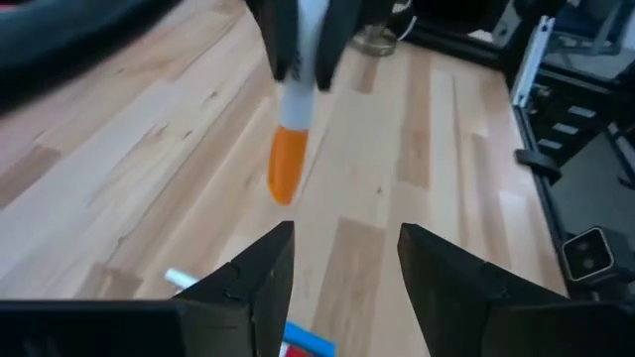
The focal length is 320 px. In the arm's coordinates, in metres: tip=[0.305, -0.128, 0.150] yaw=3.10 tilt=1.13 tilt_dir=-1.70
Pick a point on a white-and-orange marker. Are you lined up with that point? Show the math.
White-and-orange marker: at (299, 80)
Going straight down, the gripper lands: below the image
Error right in the image: about -0.024 m
Error up in the image: about 0.038 m
Image right, in the arm's axes = (cos(yaw), sin(yaw)) = (cos(3.10), sin(3.10)) = (-0.999, 0.042)
Image up, in the arm's axes = (-sin(yaw), cos(yaw)) = (-0.042, -0.999)
Move = error right * image right + error up * image up = -0.024 * (-0.999, 0.042) + 0.038 * (-0.042, -0.999) = (0.022, -0.039) m
Goal = tip + move = (0.305, -0.128) + (0.022, -0.039) = (0.327, -0.167) m
Length of the move = sqrt(0.022^2 + (-0.039)^2) = 0.045 m
Lined up (within 0.02 m)? 0.045 >= 0.02, so no
